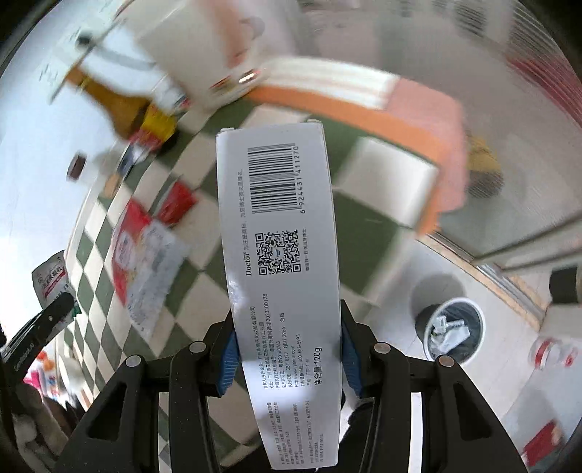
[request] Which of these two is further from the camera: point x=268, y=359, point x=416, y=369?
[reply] Point x=268, y=359.
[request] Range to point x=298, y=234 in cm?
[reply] I'd estimate 8.8 centimetres.
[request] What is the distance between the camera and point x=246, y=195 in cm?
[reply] Looks like 8.8 centimetres.
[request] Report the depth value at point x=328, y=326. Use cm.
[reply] Estimated at 8.9 centimetres.
